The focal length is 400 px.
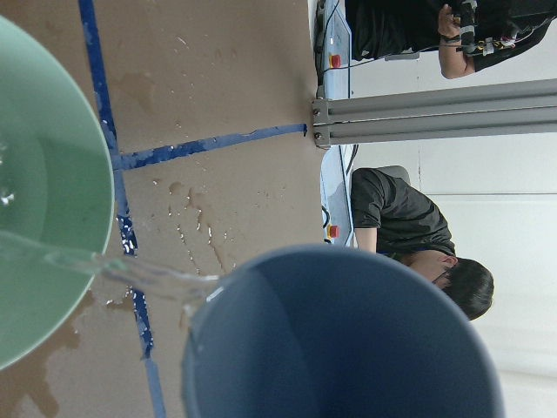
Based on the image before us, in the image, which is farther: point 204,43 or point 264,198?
point 264,198

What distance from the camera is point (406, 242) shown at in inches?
53.80

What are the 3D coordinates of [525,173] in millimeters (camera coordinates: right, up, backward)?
(1361, 188, -2225)

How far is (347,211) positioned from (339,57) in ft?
1.28

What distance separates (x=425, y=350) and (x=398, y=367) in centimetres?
1.4

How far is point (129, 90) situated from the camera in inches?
9.87

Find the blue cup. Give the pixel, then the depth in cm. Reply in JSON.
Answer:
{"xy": [348, 349], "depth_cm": 17.8}

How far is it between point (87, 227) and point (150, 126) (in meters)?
0.11

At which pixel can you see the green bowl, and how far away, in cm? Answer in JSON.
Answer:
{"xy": [52, 174], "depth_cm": 17.8}

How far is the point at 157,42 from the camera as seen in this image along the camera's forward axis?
0.27 m

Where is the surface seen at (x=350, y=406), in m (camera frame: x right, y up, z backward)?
(0.032, -0.089, -0.180)

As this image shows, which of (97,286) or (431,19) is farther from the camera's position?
(431,19)

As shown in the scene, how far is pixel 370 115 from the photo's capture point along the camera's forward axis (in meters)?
0.54

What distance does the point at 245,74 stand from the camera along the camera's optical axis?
39.4cm

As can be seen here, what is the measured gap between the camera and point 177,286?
0.953 feet

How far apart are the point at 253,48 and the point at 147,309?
27.7 centimetres

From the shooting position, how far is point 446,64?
1.50m

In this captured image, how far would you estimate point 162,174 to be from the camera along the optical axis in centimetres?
28.0
